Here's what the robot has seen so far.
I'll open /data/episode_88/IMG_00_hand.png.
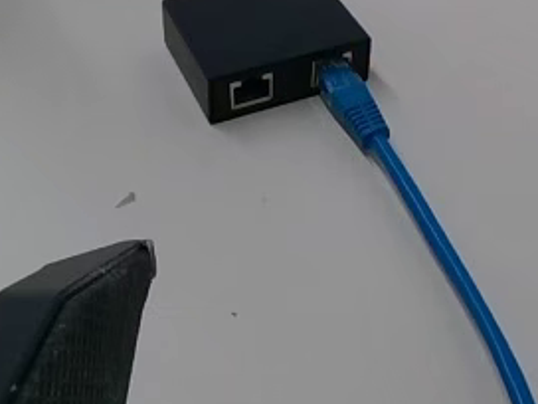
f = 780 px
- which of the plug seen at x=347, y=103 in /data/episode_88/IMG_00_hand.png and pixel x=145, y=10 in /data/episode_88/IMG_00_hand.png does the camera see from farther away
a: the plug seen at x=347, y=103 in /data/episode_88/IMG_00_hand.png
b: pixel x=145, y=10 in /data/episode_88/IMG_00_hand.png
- b
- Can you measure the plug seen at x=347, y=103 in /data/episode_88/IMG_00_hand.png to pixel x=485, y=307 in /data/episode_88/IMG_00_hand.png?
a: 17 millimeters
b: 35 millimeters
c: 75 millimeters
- c
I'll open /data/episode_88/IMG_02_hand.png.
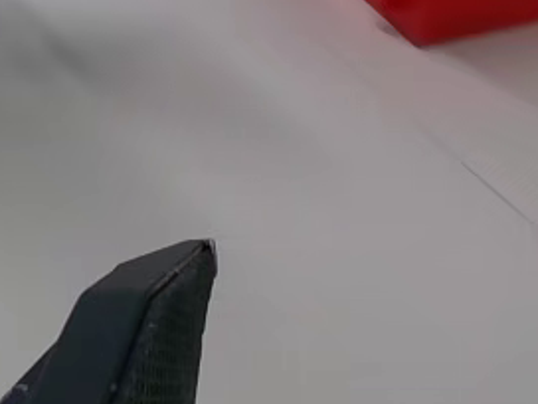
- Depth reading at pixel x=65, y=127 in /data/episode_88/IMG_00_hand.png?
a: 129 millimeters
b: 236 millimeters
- b
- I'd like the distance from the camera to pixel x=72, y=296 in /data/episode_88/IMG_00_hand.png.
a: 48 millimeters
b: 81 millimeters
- b
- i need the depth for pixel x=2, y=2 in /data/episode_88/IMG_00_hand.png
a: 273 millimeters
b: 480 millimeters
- a
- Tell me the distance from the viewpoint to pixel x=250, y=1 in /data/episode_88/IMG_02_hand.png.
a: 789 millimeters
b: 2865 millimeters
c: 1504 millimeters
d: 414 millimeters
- d
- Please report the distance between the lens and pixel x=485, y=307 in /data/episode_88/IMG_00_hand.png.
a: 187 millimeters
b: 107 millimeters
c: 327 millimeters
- a
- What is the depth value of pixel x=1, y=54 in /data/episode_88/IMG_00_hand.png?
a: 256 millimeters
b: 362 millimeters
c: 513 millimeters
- a
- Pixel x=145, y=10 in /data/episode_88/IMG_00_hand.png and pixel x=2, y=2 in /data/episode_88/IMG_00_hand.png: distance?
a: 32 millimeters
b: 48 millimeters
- b
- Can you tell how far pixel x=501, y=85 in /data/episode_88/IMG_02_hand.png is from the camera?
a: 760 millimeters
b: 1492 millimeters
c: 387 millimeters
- c
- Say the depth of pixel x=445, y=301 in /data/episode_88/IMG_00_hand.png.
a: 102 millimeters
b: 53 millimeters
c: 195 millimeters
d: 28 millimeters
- c
